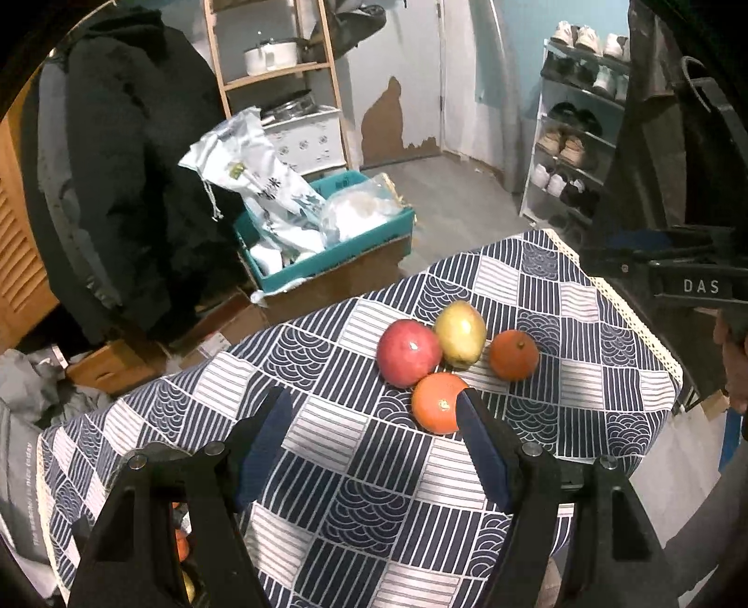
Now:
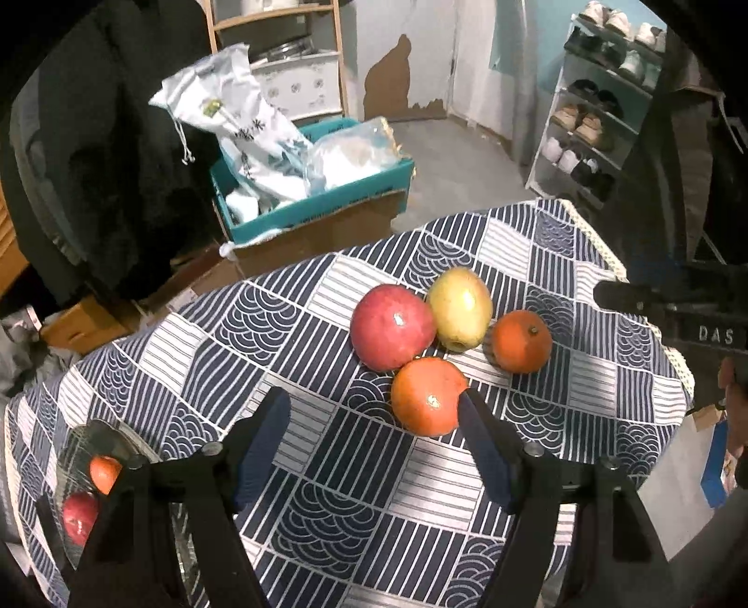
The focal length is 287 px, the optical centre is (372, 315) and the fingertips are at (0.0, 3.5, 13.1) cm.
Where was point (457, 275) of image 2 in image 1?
[457, 307]
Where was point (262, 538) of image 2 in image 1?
[313, 527]
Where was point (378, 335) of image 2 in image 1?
[399, 359]
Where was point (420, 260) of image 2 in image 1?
[426, 298]
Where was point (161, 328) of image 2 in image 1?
[212, 364]
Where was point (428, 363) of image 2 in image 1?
[439, 377]
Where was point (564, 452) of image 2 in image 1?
[559, 443]
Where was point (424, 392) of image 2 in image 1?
[437, 400]
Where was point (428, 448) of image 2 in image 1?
[445, 446]
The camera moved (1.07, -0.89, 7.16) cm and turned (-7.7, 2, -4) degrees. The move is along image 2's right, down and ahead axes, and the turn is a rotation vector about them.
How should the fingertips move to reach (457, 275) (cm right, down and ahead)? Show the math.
Same point in image 1: (457, 307)
Lens distortion: small
Without the rotation = (457, 307) rotated by (7.7, -2, 4) degrees = (449, 274)
Disparity in x = 449 - 457 = -8 px, too small to triangulate
Estimated depth ≈ 24.6 cm
Right of the camera ≈ 7.6 cm
Down from the camera ≈ -3.5 cm
Offset = (right, down, depth) - fingertips = (7.6, -3.5, 24.6) - (0.0, 3.5, 13.1) = (7.6, -7.0, 11.5) cm
Would the fingertips close on that exact spot? no
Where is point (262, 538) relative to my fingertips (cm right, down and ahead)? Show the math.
Same point in image 1: (313, 527)
Lens distortion: too large to triangulate
Estimated depth ≈ 16.2 cm
Right of the camera ≈ -8.6 cm
Down from the camera ≈ 17.5 cm
Offset = (right, down, depth) - fingertips = (-8.6, 17.5, 16.2) - (0.0, 3.5, 13.1) = (-8.6, 14.0, 3.1) cm
Would the fingertips close on that exact spot? no
